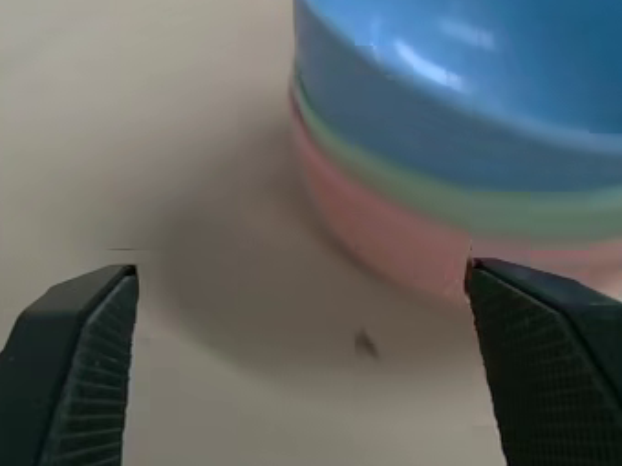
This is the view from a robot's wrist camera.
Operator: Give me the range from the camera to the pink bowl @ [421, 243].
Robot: About 0.206 meters
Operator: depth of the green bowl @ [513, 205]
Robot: About 0.189 meters
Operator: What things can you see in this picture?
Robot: A blue, a green and a pink bowl on a pale surface, with two dark gripper fingers at the lower edges.
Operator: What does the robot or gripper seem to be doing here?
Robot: It seems to be stacking or unstacking colored bowls, though the photo doesn't show which.
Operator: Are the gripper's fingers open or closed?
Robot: Open, spread apart
